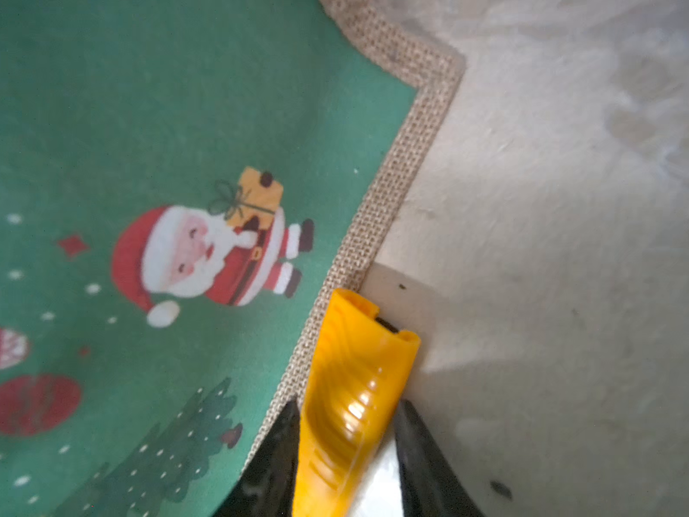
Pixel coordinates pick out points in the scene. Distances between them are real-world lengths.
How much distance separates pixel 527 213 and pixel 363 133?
0.060 metres

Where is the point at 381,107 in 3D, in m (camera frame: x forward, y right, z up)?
(0.104, 0.013, 0.051)

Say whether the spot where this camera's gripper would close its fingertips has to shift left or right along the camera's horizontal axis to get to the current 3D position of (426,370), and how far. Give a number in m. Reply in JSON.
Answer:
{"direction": "right", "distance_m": 0.025}

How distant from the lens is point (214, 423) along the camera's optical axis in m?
0.121

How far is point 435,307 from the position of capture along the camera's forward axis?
0.097 meters

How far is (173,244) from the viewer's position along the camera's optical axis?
0.076 m

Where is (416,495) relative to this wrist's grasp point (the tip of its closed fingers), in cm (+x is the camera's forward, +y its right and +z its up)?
(-2.1, 1.7, -0.6)

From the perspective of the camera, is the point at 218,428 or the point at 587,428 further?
the point at 218,428

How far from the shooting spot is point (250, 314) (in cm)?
11.2

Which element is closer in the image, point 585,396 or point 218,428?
point 585,396

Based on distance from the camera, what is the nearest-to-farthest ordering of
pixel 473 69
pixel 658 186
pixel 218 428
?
pixel 658 186
pixel 473 69
pixel 218 428

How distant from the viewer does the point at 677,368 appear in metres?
0.065

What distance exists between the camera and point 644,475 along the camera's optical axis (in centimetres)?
6.6

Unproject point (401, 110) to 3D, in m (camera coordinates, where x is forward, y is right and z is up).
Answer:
(0.105, 0.021, 0.050)

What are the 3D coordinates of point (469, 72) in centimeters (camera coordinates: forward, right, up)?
(9.7, 4.2, 5.9)

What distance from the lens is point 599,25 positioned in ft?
0.256

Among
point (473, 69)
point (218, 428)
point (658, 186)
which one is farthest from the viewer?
point (218, 428)

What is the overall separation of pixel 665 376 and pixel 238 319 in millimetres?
121

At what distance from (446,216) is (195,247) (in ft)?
0.256

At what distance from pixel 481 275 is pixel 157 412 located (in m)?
0.111

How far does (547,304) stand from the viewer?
79mm

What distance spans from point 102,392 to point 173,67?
0.077m

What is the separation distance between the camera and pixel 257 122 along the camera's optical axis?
81mm

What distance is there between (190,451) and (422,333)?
0.103 meters

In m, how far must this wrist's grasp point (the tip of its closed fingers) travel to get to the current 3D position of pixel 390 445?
0.018

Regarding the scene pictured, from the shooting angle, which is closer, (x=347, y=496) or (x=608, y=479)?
(x=608, y=479)

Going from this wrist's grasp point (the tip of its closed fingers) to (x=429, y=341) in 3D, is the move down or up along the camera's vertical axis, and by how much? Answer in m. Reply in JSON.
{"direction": "up", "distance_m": 0.024}
